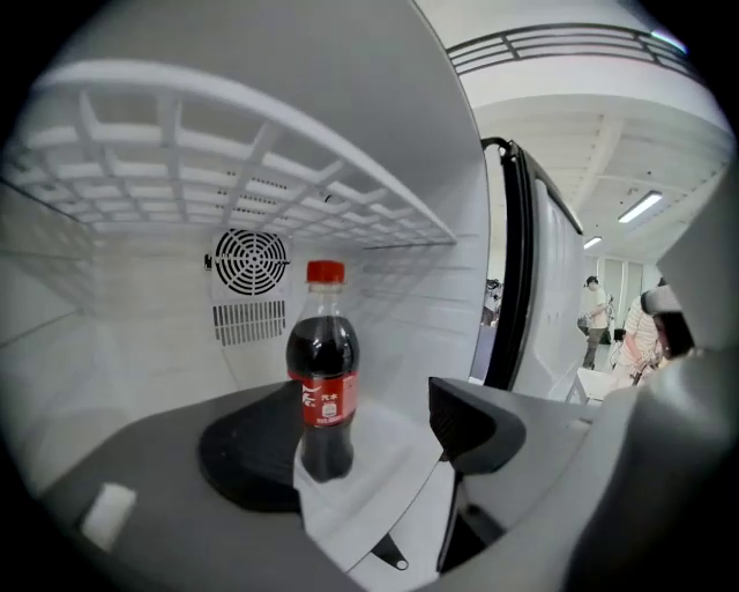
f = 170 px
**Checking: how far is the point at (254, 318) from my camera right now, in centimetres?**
approx. 18.6 centimetres

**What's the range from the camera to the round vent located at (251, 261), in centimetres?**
approx. 16.5 centimetres

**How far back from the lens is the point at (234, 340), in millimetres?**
approx. 171 millimetres

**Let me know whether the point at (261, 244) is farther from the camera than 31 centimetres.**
nope

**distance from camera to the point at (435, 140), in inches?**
approx. 5.9 inches

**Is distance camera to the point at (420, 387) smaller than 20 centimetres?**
nope

